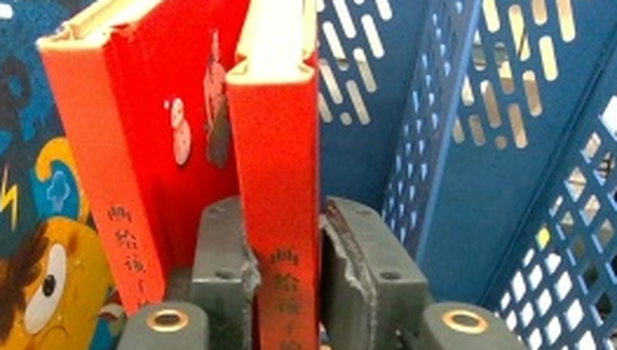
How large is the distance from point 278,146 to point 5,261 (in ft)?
0.443

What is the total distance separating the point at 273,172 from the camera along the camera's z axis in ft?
0.226

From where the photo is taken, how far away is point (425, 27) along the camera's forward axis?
0.823ft

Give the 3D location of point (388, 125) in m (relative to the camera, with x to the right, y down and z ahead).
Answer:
(0.042, -0.026, 0.287)

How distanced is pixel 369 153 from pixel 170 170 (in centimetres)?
22.6

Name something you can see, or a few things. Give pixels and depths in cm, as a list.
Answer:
- blue file rack (566, 160): 27.3 cm
- thin red book (287, 207): 7.2 cm

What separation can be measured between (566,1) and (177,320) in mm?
241

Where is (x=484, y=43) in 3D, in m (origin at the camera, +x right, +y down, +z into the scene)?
(0.082, -0.062, 0.258)

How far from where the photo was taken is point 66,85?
60 mm

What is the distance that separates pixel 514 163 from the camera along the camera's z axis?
11.46 inches

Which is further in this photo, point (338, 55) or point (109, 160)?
point (338, 55)

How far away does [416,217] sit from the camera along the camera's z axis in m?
0.192

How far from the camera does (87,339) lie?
8.29 inches

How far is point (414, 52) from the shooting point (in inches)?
10.43

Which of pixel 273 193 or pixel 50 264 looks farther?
pixel 50 264

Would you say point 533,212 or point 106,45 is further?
point 533,212

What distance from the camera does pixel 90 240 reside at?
211 mm
